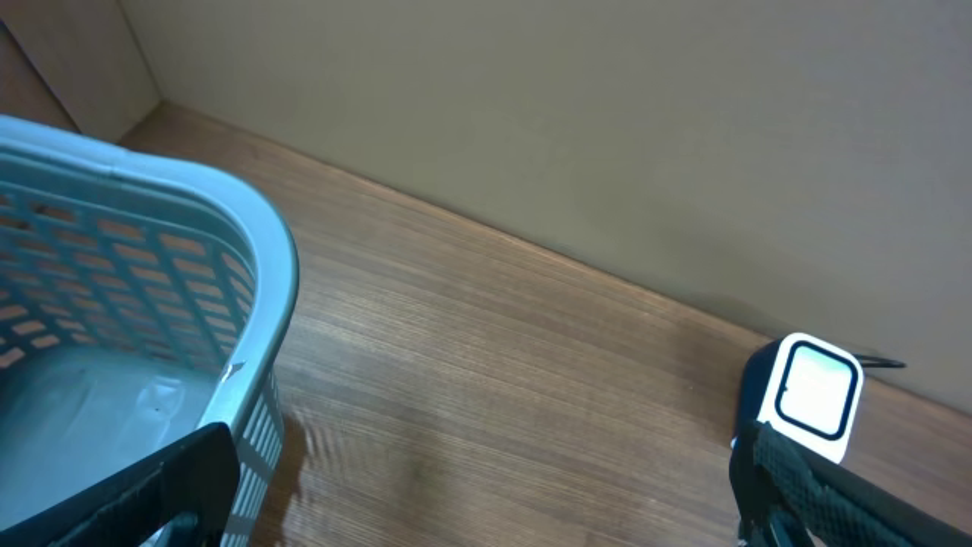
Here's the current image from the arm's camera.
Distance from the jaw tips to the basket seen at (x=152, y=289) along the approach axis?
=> 8.4 in
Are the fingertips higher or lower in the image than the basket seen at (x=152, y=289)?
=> Lower
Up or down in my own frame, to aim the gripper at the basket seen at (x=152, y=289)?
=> Down
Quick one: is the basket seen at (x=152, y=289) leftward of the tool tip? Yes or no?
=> Yes
